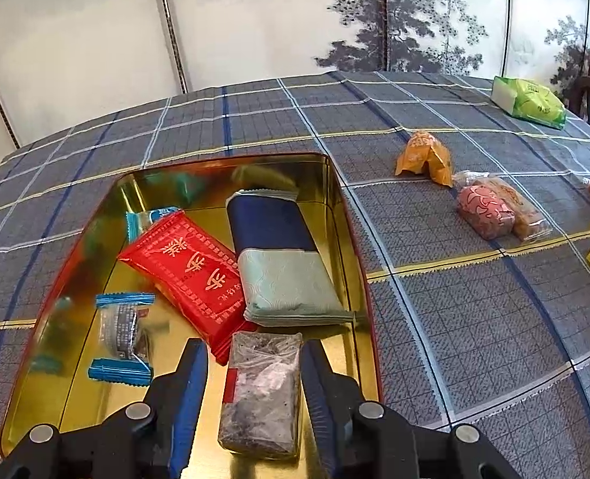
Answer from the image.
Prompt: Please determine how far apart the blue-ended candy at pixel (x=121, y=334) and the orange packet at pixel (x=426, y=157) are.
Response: 29.3 centimeters.

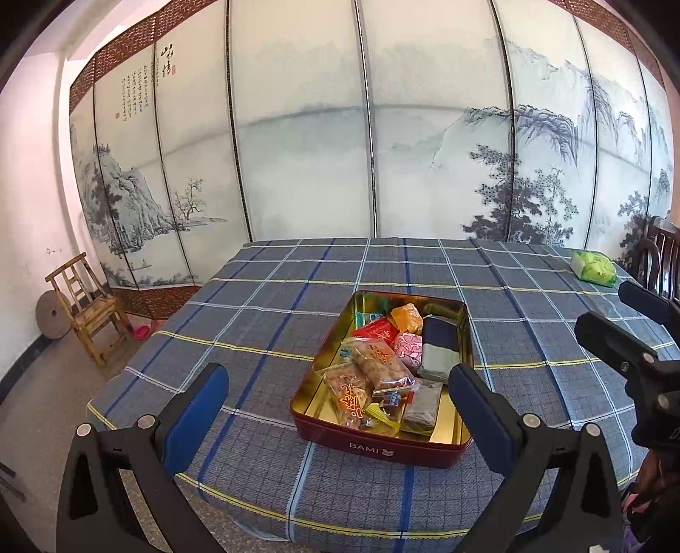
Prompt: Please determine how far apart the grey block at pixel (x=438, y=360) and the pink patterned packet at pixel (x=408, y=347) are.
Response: 4.4 centimeters.

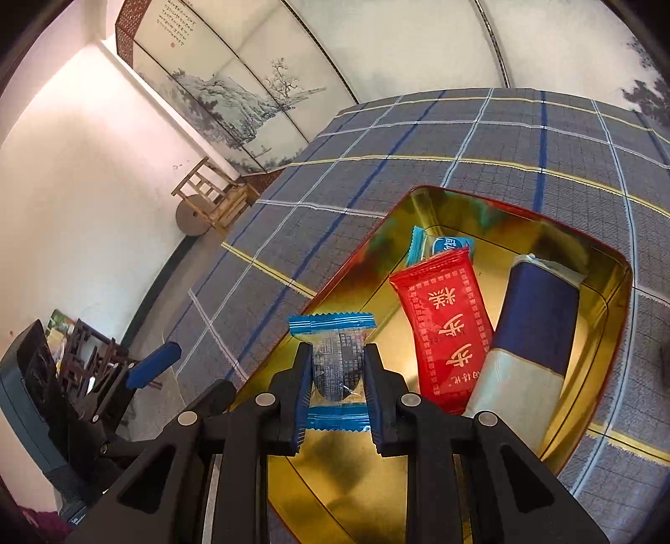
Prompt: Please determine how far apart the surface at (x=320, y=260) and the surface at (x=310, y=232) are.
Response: 5.8 centimeters.

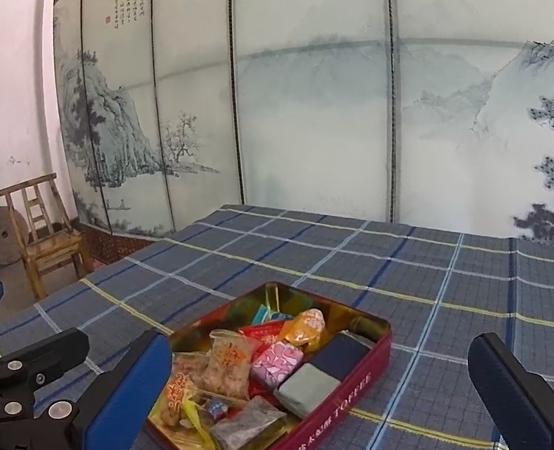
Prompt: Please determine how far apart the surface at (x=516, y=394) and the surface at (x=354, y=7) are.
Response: 93.5 centimeters.

